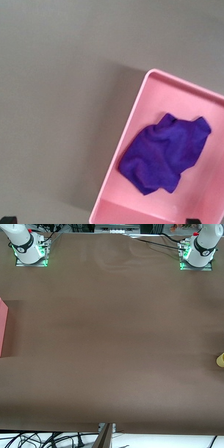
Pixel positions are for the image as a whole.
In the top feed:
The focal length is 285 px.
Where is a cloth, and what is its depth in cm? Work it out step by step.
Pixel: (165, 153)
Endpoints: (136, 187), (188, 120)
Size in the image = √((188 − 136)² + (187 − 120)²) = 85 px
Physical size ≈ 18.2 cm
Distance = focal length × physical size / size in the image = 285 × 18.2 / 85 = 61.0 cm
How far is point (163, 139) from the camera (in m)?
0.578
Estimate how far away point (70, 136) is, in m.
0.606
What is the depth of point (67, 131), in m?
0.604
